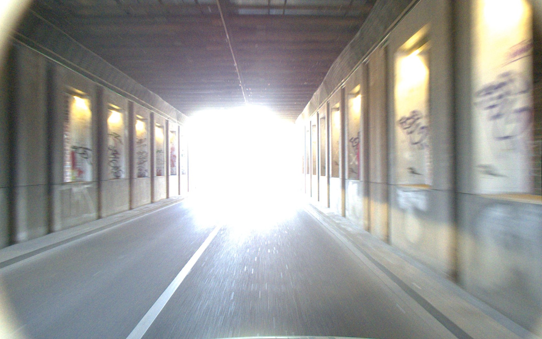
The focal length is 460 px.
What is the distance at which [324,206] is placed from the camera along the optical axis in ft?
58.9

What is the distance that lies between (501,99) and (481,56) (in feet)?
1.70

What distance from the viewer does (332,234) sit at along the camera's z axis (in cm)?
1074

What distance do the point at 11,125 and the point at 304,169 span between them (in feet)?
68.9

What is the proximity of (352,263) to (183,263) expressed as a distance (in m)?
2.77

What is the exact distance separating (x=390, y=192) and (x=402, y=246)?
120 cm

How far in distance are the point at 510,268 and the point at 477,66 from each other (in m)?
2.15

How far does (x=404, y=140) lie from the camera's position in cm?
829

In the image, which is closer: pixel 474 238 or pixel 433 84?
pixel 474 238

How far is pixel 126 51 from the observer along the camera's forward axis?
13.5 meters

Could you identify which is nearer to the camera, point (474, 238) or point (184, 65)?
point (474, 238)

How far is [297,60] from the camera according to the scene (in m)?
13.4

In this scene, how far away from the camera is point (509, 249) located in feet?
14.8

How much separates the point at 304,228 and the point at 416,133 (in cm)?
465

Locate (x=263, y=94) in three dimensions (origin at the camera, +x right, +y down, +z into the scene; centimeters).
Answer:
(-54, -303, 2002)

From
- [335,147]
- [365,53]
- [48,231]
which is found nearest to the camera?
[48,231]

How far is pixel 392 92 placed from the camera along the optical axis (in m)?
8.49

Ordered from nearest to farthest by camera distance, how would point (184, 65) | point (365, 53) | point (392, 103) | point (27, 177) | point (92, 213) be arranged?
point (392, 103)
point (27, 177)
point (365, 53)
point (92, 213)
point (184, 65)

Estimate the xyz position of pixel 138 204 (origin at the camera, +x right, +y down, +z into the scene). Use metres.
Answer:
(-5.21, 1.36, 17.34)

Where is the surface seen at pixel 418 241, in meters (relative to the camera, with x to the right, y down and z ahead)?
(2.23, 1.12, 7.11)

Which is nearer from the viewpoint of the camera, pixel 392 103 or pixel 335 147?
pixel 392 103

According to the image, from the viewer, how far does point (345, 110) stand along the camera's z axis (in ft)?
45.8

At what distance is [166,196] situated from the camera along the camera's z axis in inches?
886
